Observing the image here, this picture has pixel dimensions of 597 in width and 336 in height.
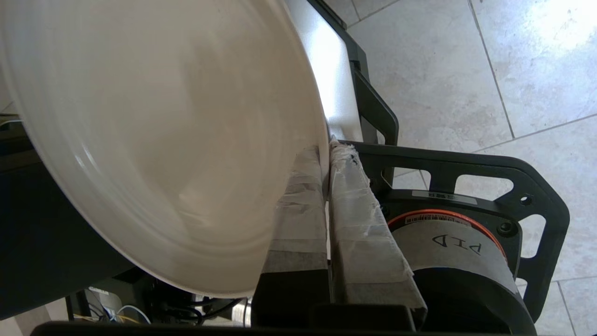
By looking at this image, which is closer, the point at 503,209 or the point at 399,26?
the point at 503,209

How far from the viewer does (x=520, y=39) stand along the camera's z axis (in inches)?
23.94

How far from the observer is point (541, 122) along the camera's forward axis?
0.66 meters

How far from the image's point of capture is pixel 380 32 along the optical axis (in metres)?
0.70

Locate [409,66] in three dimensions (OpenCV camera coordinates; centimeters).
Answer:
(25.8, -24.1, 70.7)

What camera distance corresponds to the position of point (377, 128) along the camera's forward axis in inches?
19.83

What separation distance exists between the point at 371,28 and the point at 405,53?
0.10m

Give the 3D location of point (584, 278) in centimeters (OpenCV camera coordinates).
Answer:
(72.6, 28.2, 75.6)

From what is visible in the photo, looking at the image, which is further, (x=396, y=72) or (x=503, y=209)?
(x=396, y=72)

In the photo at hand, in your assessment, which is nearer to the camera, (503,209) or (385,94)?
(503,209)

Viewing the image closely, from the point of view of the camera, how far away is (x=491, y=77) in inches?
25.88

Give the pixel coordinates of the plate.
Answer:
[154,130]

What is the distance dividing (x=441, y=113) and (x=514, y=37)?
205mm

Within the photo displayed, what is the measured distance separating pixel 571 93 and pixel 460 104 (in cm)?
20.4

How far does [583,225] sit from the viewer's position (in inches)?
27.94

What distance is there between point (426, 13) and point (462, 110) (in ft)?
0.78

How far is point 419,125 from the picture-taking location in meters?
0.76

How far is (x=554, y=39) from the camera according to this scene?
58.8 centimetres
